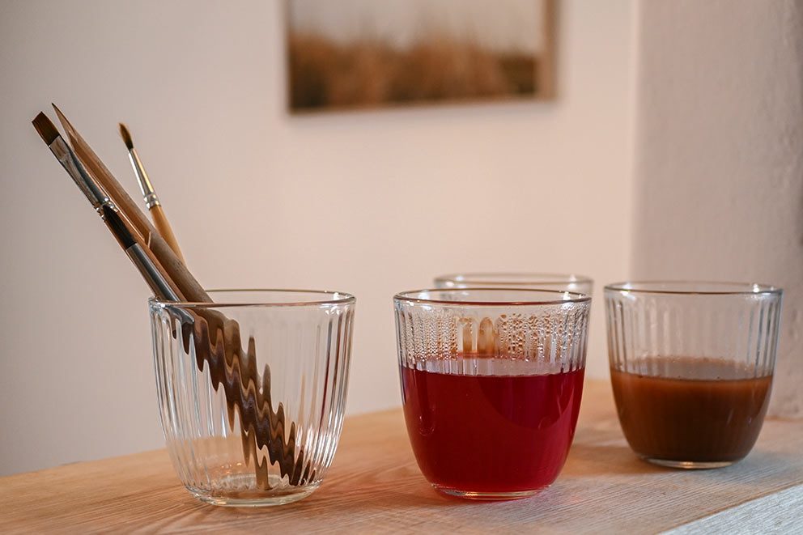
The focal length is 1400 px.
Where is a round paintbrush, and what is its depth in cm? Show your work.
Location: (149, 194)
Endpoints: (120, 123), (184, 262)
Span in pixels = √((184 − 120)² + (262 − 123)²) = 153 px
Physical span ≈ 6.6 cm
Depth = focal length × physical span / span in pixels = 1400 × 6.6 / 153 = 60.4 cm
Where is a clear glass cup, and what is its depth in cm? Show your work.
Location: (252, 390)
Endpoints: (233, 505), (270, 290)
Span in pixels = √((270 − 233)² + (505 − 290)²) = 218 px
Physical span ≈ 8.8 cm
Depth = focal length × physical span / span in pixels = 1400 × 8.8 / 218 = 56.5 cm
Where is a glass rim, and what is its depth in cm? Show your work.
Location: (289, 303)
Endpoints: (148, 301), (354, 296)
Span in pixels = √((354 − 148)² + (301 − 296)²) = 206 px
Physical span ≈ 8.6 cm
Depth = focal length × physical span / span in pixels = 1400 × 8.6 / 206 = 58.4 cm
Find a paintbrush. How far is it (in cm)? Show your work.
Location: (203, 324)
Endpoints: (54, 104), (303, 480)
Span in pixels = √((303 − 54)² + (480 − 104)²) = 451 px
Physical span ≈ 18.2 cm
Depth = focal length × physical span / span in pixels = 1400 × 18.2 / 451 = 56.5 cm
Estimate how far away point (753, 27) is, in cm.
79.1
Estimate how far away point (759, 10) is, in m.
0.787
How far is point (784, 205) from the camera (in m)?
0.780
